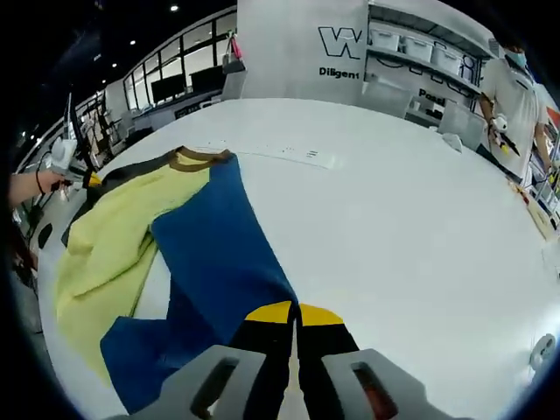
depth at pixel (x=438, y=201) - 0.216 m
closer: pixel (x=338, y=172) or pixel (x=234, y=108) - pixel (x=338, y=172)
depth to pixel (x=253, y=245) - 0.156 m
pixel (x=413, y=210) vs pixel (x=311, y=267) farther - pixel (x=413, y=210)
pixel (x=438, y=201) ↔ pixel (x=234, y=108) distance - 0.741 m
